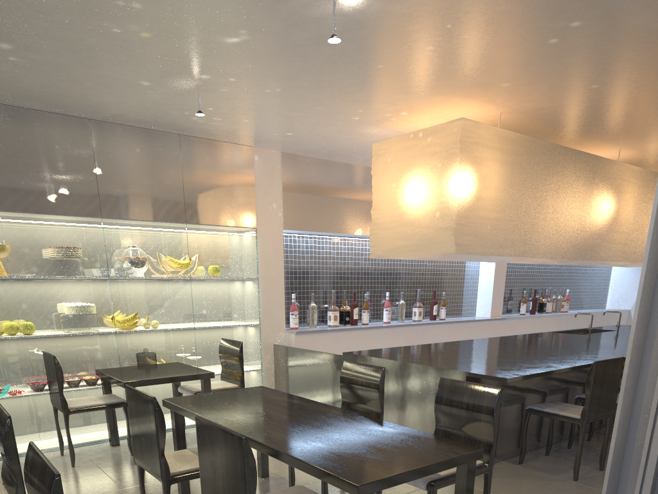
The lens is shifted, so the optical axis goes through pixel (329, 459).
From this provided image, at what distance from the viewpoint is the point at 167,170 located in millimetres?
2159

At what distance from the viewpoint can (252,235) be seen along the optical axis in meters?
2.45

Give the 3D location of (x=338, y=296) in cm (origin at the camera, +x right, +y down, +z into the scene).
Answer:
(5, -93, 301)

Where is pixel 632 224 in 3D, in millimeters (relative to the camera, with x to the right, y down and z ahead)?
(1472, -1141, 2563)

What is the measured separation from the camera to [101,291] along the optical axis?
2.12 m

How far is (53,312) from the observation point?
2037 mm

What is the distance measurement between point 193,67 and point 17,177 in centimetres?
82

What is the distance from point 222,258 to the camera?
2395 mm

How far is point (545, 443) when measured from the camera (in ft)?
7.25

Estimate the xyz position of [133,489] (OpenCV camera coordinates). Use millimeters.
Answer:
(-654, 98, 1768)

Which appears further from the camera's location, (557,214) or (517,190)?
(557,214)

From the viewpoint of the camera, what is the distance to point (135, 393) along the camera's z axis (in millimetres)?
1267

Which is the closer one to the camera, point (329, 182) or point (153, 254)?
point (153, 254)

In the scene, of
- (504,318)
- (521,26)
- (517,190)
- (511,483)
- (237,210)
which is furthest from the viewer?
(504,318)

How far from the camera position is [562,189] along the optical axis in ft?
7.05

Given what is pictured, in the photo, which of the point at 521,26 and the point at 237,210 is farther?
the point at 237,210

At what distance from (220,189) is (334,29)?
130cm

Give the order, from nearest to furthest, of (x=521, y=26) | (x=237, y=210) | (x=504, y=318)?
(x=521, y=26) < (x=237, y=210) < (x=504, y=318)

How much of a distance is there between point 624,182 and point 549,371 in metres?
1.31

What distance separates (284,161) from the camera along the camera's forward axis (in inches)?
97.1

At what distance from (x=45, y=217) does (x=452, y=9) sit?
1.53m

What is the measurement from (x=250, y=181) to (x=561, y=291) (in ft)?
9.33

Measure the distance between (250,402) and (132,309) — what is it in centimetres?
99
